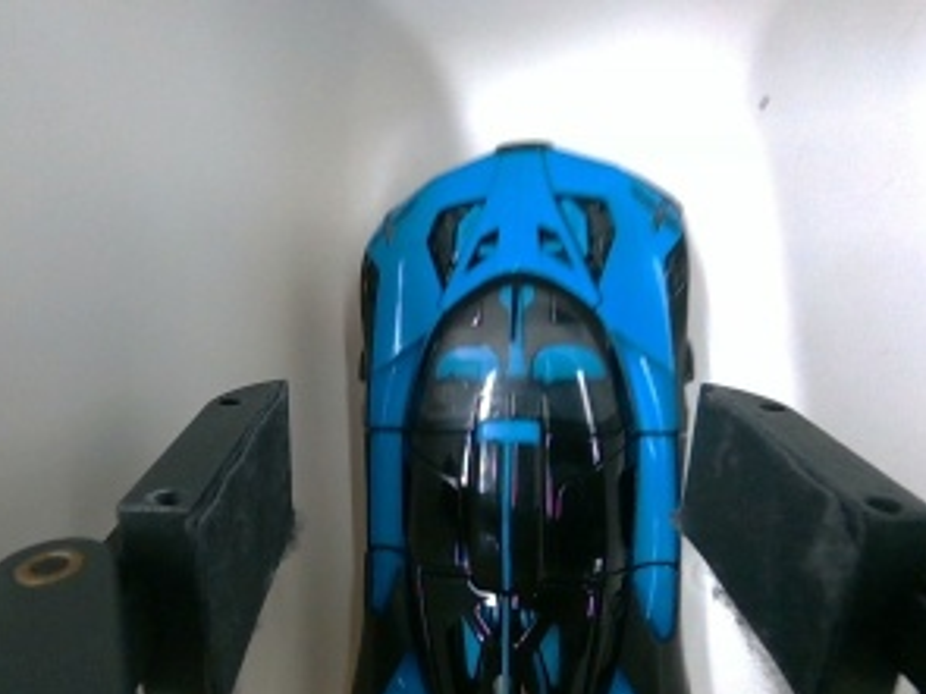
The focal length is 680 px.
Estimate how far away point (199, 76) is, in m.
0.190
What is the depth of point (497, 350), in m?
0.135
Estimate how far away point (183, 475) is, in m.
0.076
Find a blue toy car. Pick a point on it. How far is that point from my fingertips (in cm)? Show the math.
Where the fingertips would meet: pixel (476, 416), depth ≈ 11.2 cm
Blue toy car: pixel (528, 368), depth ≈ 13.2 cm
Ahead = object depth - fingertip depth = 13.2 - 11.2 = 2.0 cm
Right of the fingertips ≈ 1.2 cm
Down from the fingertips ≈ -0.8 cm
Total distance = √(ahead² + right² + down²) = √(2.0² + 1.2² + (-0.8)²) = 2.5 cm
